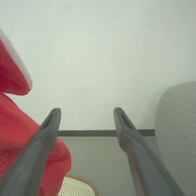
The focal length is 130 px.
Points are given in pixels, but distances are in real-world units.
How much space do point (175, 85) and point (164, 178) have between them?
560 mm

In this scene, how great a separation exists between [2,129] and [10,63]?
59mm

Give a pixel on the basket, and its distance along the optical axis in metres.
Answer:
(79, 186), 0.455 metres

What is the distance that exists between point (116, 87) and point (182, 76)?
27.8 cm

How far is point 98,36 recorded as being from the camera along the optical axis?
0.57 metres

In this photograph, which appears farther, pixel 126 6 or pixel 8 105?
pixel 126 6

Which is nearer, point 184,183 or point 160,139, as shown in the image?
point 184,183

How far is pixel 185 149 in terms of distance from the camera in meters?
0.31

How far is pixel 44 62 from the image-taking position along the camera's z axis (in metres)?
0.67

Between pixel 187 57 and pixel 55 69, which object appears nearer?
pixel 187 57

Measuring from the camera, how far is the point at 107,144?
29.87 inches

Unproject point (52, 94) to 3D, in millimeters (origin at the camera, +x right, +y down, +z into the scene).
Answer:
(-258, -21, 753)

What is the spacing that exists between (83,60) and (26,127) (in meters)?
0.54

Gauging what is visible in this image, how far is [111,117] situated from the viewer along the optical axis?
2.436ft

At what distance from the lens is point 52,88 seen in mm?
734

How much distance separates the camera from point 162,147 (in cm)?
47.8

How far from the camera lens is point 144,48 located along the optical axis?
21.79 inches

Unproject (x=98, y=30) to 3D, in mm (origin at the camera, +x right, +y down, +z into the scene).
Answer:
(0, -273, 560)
